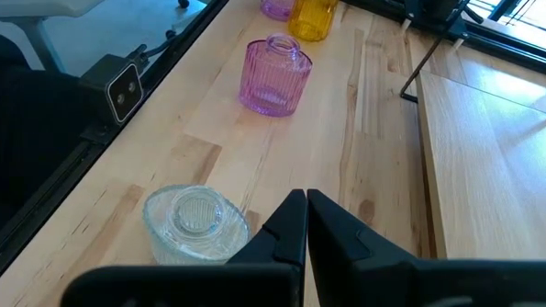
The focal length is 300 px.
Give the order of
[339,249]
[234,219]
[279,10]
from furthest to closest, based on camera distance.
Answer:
[279,10]
[234,219]
[339,249]

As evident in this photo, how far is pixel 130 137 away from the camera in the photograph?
28.8 cm

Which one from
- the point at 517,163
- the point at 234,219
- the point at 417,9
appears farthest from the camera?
the point at 417,9

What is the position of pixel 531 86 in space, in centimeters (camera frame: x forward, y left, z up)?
(53.6, -47.8, 12.3)

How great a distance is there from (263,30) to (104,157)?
0.298m

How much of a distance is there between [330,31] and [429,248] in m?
0.367

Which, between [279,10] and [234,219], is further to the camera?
[279,10]

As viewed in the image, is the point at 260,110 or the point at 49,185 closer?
the point at 49,185

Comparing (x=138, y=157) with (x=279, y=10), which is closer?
(x=138, y=157)

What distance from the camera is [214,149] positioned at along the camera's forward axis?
0.299 meters

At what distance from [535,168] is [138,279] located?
416 mm

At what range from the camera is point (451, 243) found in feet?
0.777

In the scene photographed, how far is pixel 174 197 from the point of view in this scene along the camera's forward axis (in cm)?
17.8

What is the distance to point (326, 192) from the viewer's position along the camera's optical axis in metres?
0.297

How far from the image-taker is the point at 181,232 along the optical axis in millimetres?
170

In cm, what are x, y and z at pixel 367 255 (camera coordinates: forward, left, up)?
(6.0, -1.9, -2.1)

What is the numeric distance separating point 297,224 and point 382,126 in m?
0.333

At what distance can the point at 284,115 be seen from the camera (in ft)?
1.135

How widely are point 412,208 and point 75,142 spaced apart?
13.11 inches

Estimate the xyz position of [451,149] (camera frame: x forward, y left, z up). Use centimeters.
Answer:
(30.8, -18.8, 0.4)

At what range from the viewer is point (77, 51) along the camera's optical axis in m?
1.485

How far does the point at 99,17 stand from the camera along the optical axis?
1680 mm
